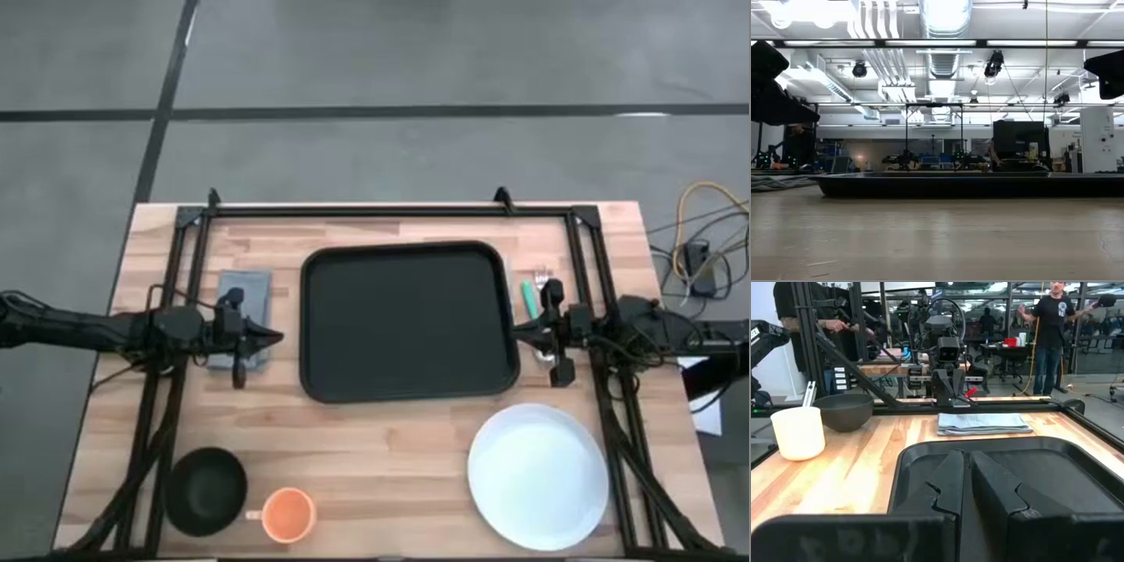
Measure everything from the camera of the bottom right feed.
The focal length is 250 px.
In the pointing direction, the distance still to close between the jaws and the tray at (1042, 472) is 29.7 cm.
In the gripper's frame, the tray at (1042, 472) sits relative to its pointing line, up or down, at 18.8 cm down.
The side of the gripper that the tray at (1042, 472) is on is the right.
